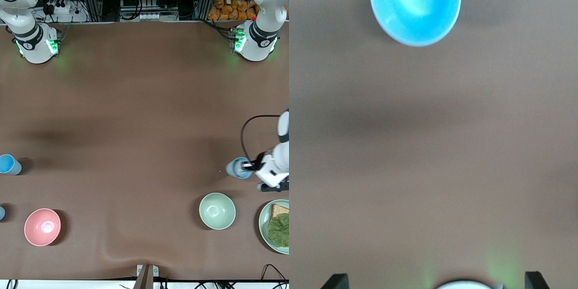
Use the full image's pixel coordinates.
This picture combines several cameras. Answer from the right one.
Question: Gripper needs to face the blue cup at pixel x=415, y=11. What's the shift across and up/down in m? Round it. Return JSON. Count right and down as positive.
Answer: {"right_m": -0.03, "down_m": -0.21}

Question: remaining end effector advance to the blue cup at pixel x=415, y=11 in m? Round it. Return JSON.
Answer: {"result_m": 0.19}

